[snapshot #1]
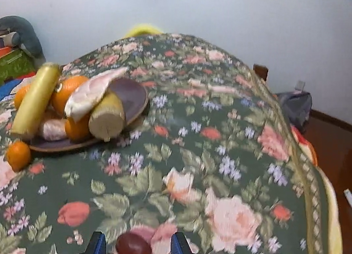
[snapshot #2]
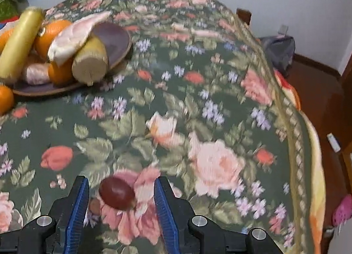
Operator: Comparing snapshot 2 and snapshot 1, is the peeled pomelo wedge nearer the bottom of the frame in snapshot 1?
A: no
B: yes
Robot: B
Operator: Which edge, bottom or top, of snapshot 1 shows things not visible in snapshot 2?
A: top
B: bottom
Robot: A
